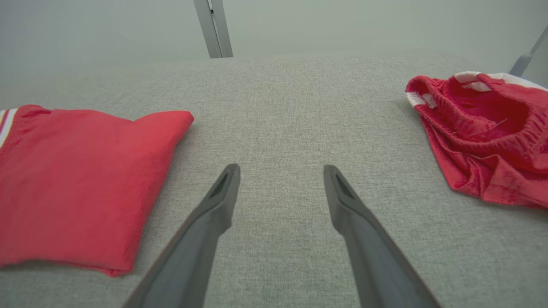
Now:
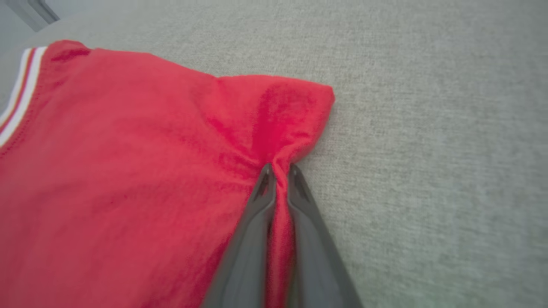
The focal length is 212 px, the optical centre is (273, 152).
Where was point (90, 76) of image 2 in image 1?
[56, 122]
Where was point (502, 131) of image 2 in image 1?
[265, 128]
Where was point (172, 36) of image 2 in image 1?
[107, 100]
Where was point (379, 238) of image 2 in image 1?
[208, 171]
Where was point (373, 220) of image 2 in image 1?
[207, 166]
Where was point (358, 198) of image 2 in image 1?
[202, 159]
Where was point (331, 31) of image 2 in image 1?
[204, 94]
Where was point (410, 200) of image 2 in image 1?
[223, 157]
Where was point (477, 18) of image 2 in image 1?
[274, 84]
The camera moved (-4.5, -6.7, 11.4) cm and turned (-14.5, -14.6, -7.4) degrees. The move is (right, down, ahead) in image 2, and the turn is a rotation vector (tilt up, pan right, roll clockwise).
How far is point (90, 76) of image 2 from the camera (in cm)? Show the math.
Same point in image 1: (56, 122)
Lens distortion: too large to triangulate
Depth by eye: about 11.9 cm
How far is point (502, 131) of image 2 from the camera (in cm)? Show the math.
Same point in image 1: (265, 128)
Lens distortion: too large to triangulate
Depth by eye: about 8.7 cm
